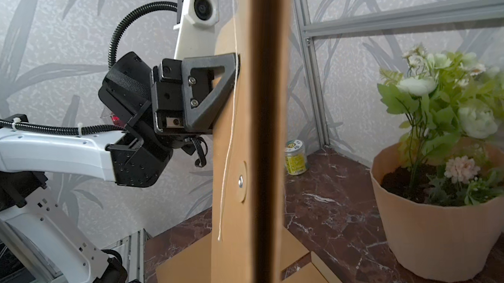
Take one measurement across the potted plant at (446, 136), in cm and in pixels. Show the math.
Real size: about 35.3 cm
Opposite edges: (416, 273), (466, 53)
Apparent size = sqrt((466 - 416)^2 + (273 - 53)^2) = 226 px
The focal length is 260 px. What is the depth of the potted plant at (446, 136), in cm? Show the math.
Depth = focal length * real size / apparent size = 260 * 35.3 / 226 = 40.6 cm
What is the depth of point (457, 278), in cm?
43.6
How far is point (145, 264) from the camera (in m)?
0.723
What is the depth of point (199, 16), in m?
0.273
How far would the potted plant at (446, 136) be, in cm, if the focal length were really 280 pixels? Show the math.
Depth = focal length * real size / apparent size = 280 * 35.3 / 226 = 43.7 cm
